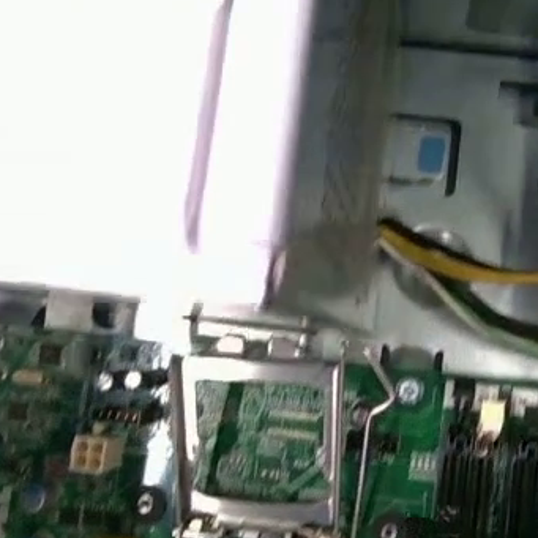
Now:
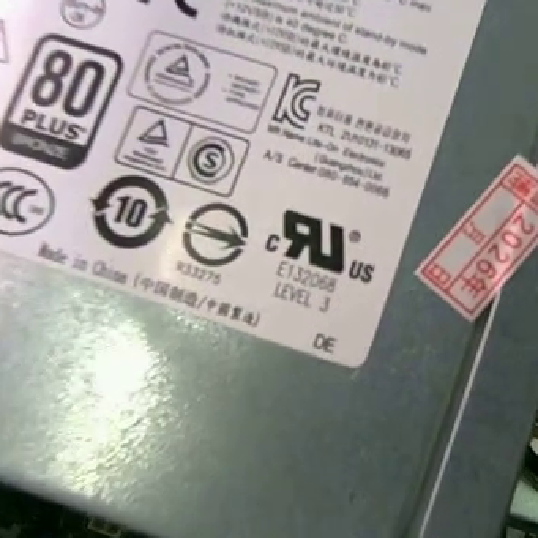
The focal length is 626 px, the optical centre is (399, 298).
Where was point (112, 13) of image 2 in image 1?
out of view
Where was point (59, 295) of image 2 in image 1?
out of view
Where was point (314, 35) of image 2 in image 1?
out of view
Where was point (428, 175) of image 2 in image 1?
out of view
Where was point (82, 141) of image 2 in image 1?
out of view
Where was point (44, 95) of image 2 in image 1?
out of view
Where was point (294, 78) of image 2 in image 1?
out of view
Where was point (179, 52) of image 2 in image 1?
out of view
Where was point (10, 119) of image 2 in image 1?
out of view
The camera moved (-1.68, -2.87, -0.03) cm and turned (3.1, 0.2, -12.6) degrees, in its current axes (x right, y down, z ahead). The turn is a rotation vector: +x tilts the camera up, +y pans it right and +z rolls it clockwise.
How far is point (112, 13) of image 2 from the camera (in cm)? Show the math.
Same point in image 1: out of view, so can't triangulate
Depth by eye ≈ 6.0 cm
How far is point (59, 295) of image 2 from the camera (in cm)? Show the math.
Same point in image 1: out of view, so can't triangulate
Depth by eye ≈ 5.7 cm
